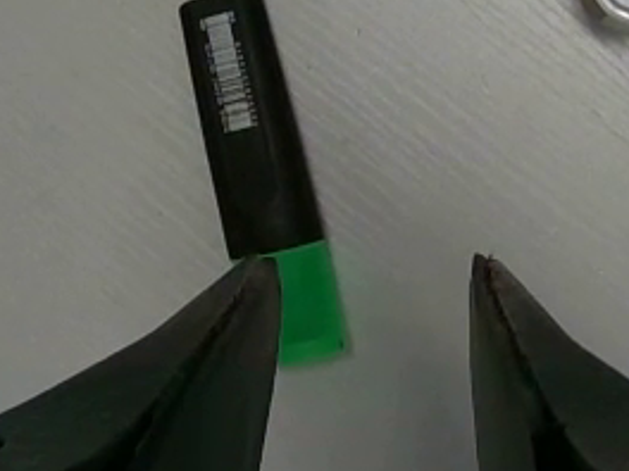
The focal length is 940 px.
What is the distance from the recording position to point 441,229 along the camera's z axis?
26.3cm

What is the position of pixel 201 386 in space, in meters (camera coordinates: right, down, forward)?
(-0.011, 0.016, 0.100)

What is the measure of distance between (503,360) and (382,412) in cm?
17.3

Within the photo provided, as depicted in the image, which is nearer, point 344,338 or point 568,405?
point 568,405

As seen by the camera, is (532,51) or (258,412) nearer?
(258,412)

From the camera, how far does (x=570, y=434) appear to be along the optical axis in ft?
0.265

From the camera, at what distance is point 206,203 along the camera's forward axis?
277mm

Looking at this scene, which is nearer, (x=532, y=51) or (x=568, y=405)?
(x=568, y=405)

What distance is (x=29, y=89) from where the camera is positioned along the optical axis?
28.5cm

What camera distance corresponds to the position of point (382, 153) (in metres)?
0.263

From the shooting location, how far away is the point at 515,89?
0.827 ft

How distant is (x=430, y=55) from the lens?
256 millimetres

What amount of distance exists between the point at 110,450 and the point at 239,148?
0.184 metres

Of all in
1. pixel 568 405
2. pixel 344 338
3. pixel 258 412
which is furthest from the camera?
pixel 344 338

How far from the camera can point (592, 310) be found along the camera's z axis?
0.257m

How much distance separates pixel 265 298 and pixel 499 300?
0.038m

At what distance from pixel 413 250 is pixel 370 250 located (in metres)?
0.012

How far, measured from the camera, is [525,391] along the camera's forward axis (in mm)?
92

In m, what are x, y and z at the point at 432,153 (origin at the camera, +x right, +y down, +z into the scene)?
(0.033, -0.023, 0.260)

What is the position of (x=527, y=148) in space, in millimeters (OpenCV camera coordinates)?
(59, -24, 254)

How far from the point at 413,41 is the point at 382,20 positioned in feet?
0.035

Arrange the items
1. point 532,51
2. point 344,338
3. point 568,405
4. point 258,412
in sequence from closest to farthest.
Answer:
point 568,405 < point 258,412 < point 532,51 < point 344,338

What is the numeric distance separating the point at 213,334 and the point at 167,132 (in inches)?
6.80
